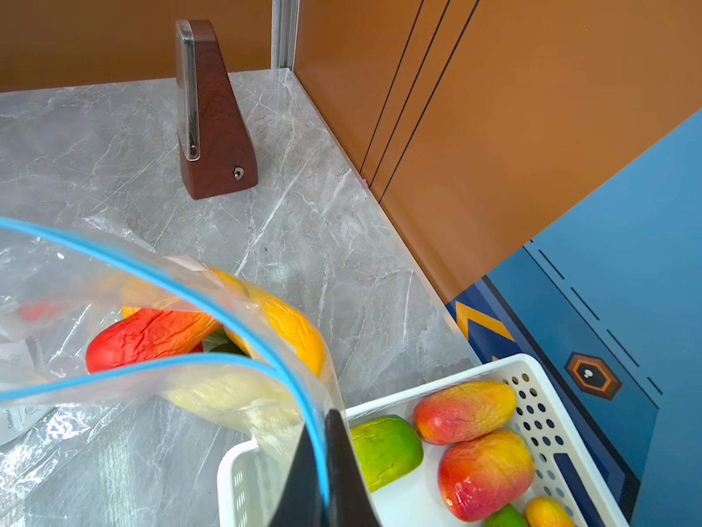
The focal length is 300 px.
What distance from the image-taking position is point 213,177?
0.417 metres

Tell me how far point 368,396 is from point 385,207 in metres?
0.307

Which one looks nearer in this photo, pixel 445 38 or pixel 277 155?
pixel 445 38

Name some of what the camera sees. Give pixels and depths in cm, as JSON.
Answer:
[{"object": "brown wooden metronome", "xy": [216, 124], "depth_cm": 36.2}]

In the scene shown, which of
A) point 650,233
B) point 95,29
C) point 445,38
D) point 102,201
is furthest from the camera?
point 95,29

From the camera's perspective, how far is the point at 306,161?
528mm

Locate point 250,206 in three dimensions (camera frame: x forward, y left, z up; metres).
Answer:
(0.451, 0.160, 0.084)

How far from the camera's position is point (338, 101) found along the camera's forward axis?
0.566 m

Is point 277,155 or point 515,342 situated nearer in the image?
point 515,342

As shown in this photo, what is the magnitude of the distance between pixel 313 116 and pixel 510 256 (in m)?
0.439

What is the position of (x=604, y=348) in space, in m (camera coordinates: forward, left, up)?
(0.318, -0.249, -0.078)

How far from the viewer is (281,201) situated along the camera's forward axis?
0.471m

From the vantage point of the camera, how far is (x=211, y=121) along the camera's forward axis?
358mm

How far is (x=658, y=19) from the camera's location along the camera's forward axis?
0.221m

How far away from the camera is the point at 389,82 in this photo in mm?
442

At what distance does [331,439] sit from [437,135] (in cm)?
40.0

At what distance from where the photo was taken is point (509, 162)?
13.25 inches

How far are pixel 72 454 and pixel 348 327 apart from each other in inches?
12.27
